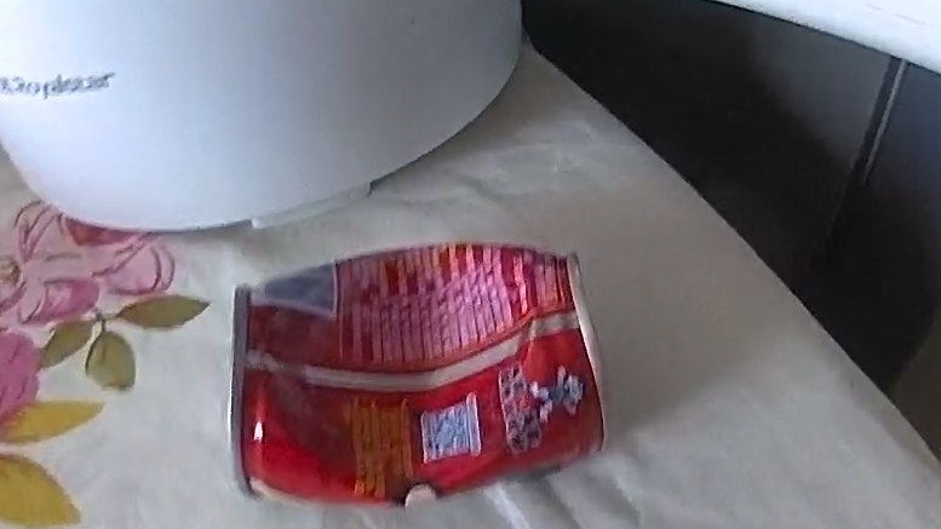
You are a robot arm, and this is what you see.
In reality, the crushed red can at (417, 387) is 7.5 cm wide.
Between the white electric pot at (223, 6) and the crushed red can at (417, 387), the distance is 10.7 cm.
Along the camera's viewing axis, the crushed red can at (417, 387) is 16.6 cm out.
